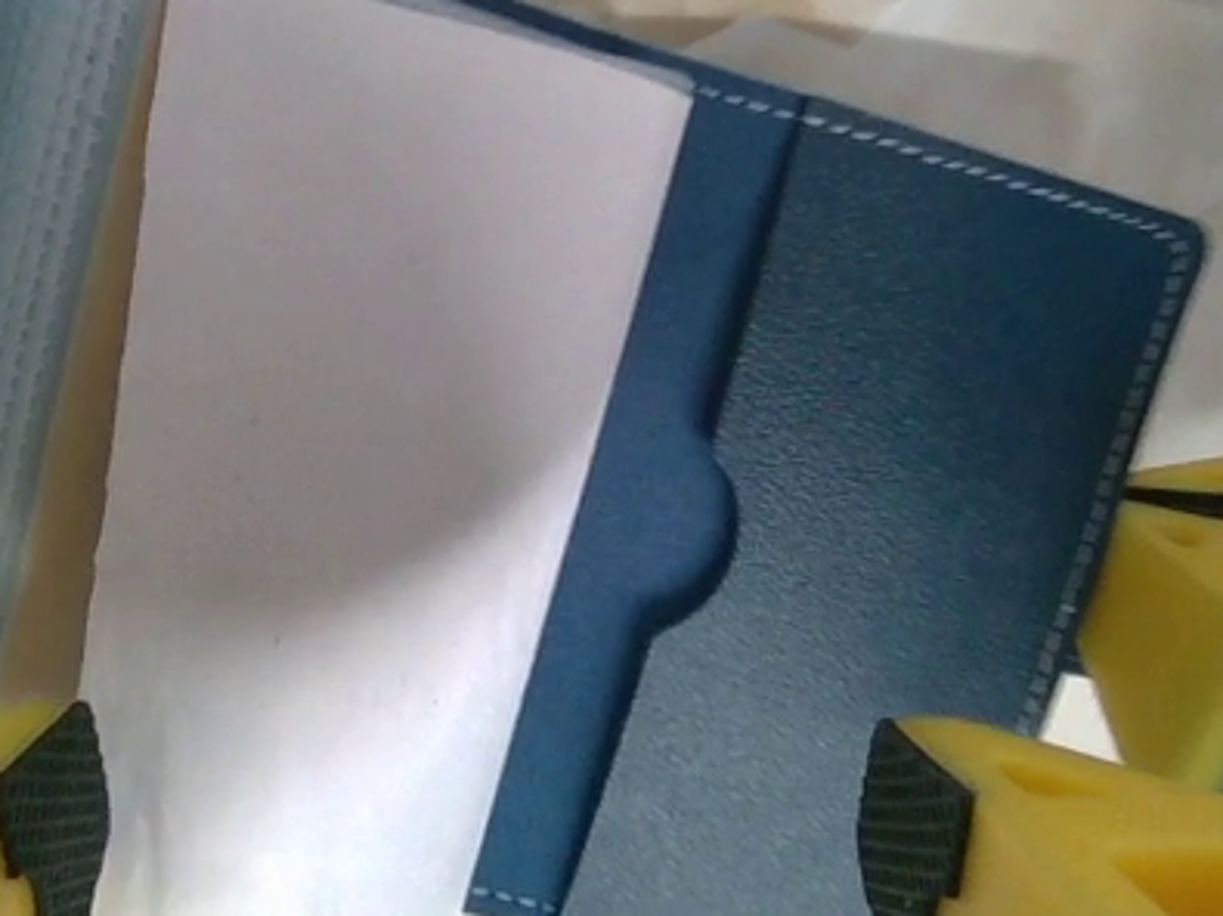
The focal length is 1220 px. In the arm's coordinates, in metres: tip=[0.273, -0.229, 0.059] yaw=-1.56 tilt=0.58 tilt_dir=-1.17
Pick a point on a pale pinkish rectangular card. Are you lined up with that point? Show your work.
Pale pinkish rectangular card: at (345, 505)
Where the gripper would land: (375, 660)
Offset right in the image: about -0.003 m
Offset up in the image: about 0.015 m
Image right, in the arm's axes = (cos(yaw), sin(yaw)) = (cos(-1.56), sin(-1.56)) = (0.011, -1.000)
Image up, in the arm's axes = (-sin(yaw), cos(yaw)) = (1.000, 0.011)
Move = offset right * image right + offset up * image up = -0.003 * (0.011, -1.000) + 0.015 * (1.000, 0.011) = (0.015, 0.003) m
Target = tip + move = (0.273, -0.229) + (0.015, 0.003) = (0.288, -0.226) m
Distance to move = sqrt(0.015^2 + 0.003^2) = 0.015 m
Lined up (within 0.02 m)? 0.015 < 0.02, so yes
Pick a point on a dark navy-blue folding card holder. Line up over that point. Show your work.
Dark navy-blue folding card holder: at (930, 505)
Where the gripper would land: (375, 660)
Offset right in the image: about 0.073 m
Offset up in the image: about 0.000 m
Image right, in the arm's axes = (cos(yaw), sin(yaw)) = (cos(-1.56), sin(-1.56)) = (0.011, -1.000)
Image up, in the arm's axes = (-sin(yaw), cos(yaw)) = (1.000, 0.011)
Move = offset right * image right + offset up * image up = 0.073 * (0.011, -1.000) + 0.000 * (1.000, 0.011) = (0.001, -0.073) m
Target = tip + move = (0.273, -0.229) + (0.001, -0.073) = (0.274, -0.302) m
Distance to move = sqrt(0.001^2 + (-0.073)^2) = 0.073 m
Lined up already (within 0.02 m)? 0.073 >= 0.02, so no
